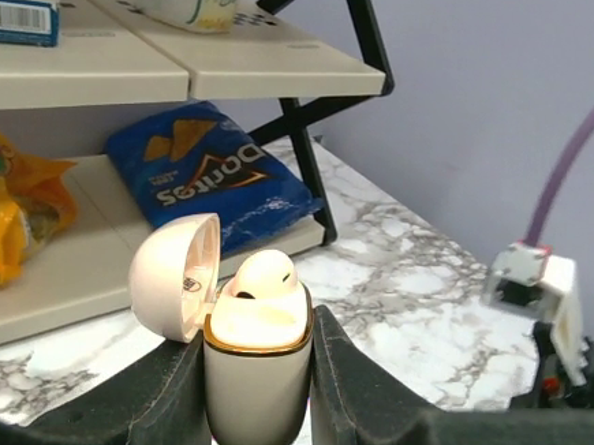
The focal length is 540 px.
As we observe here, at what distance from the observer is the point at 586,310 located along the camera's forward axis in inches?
28.60

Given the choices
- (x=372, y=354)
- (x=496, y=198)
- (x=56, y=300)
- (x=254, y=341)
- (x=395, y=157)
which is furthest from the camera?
(x=395, y=157)

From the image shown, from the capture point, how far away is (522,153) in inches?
29.76

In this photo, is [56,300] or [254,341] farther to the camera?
[56,300]

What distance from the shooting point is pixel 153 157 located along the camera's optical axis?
658mm

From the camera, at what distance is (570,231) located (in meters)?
0.73

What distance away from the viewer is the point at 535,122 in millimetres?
735

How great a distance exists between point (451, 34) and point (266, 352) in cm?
79.8

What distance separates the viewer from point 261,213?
1.889 feet

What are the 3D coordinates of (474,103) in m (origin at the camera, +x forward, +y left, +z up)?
(0.795, -0.259, 0.174)

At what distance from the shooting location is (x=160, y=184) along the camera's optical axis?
617 mm

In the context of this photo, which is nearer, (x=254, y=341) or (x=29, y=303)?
(x=254, y=341)

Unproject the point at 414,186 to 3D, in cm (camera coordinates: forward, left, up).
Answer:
(89.7, -19.4, 5.9)

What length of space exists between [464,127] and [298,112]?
0.28m

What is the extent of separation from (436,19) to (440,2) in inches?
0.97

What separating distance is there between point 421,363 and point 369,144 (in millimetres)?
484

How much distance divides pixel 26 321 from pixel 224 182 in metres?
0.26

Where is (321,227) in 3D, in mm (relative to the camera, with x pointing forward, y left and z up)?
(662, -30, -7)

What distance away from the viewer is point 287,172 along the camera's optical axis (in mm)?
607

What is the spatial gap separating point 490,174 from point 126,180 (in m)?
0.51

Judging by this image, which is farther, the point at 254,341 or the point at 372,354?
the point at 372,354

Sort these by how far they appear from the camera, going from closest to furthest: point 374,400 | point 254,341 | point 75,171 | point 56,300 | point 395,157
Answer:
point 374,400 < point 254,341 < point 56,300 < point 75,171 < point 395,157

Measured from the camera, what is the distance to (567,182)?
2.360 feet
